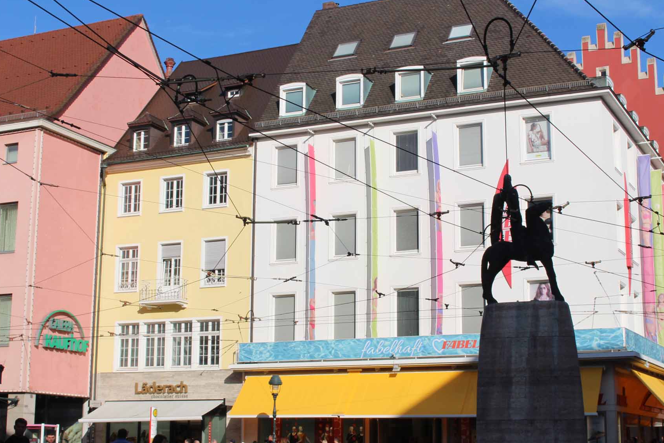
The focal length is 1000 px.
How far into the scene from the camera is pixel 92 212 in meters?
42.2

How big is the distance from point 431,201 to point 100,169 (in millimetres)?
14991

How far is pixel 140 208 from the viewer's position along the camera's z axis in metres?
42.1

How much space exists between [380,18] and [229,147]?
889cm

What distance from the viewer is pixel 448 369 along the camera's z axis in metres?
35.0

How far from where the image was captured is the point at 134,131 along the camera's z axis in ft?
143

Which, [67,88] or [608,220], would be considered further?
[67,88]

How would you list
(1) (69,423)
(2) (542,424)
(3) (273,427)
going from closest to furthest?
(2) (542,424), (3) (273,427), (1) (69,423)

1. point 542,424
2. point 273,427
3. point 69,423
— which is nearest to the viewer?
point 542,424

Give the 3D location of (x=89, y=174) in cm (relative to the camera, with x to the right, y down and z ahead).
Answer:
(-1021, -196, 4231)

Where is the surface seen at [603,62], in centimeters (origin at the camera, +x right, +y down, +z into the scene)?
(1355, -791, 5007)

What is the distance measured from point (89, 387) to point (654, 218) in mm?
24199

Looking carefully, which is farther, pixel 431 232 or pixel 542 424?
pixel 431 232

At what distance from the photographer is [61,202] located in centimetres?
4042

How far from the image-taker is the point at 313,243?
38556 millimetres

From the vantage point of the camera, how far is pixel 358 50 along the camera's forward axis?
138ft

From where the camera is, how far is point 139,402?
3974cm

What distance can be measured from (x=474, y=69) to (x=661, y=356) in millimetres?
12601

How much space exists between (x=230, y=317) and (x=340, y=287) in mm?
4661

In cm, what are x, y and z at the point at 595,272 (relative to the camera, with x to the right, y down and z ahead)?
(902, 175, 3420)

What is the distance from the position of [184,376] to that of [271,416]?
207 inches

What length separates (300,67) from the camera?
140 feet
